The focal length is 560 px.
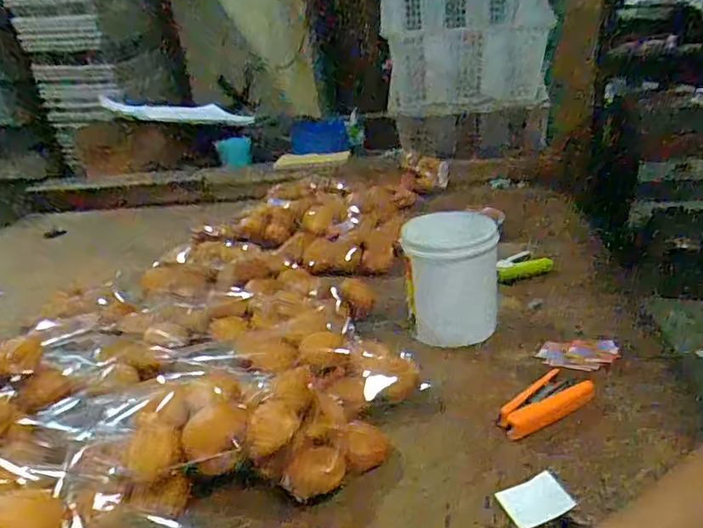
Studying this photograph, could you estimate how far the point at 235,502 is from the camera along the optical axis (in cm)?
42.9

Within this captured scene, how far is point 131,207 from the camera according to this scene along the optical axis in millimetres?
1383

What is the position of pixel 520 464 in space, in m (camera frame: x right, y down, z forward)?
(0.143, 0.169, 0.447)

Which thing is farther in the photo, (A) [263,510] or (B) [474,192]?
(B) [474,192]

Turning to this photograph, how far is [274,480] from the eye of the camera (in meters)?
0.444

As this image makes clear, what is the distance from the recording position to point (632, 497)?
396 mm

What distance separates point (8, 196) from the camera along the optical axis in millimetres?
1384

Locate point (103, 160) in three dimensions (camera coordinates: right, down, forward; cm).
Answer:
(-59.4, -24.4, 151.7)

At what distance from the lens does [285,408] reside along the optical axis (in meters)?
0.474

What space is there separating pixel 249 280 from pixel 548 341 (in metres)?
0.401

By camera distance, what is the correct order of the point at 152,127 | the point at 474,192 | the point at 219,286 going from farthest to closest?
1. the point at 152,127
2. the point at 474,192
3. the point at 219,286

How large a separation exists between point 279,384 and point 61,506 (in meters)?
0.177

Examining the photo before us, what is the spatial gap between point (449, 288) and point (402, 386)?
125 millimetres

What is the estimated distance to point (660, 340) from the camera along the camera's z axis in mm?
578

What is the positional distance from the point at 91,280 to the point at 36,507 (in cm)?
104.9

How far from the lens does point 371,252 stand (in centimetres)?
87.9

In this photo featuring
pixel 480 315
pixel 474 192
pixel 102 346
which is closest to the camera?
pixel 480 315

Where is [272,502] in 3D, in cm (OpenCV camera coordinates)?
(-6.0, 18.3, 42.6)

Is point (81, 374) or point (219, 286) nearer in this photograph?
point (81, 374)

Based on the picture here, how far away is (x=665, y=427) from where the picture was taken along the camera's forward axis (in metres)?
0.463

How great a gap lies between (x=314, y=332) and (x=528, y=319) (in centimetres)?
27.3

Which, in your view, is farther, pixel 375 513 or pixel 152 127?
pixel 152 127

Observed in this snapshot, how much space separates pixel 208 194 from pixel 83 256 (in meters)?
0.314
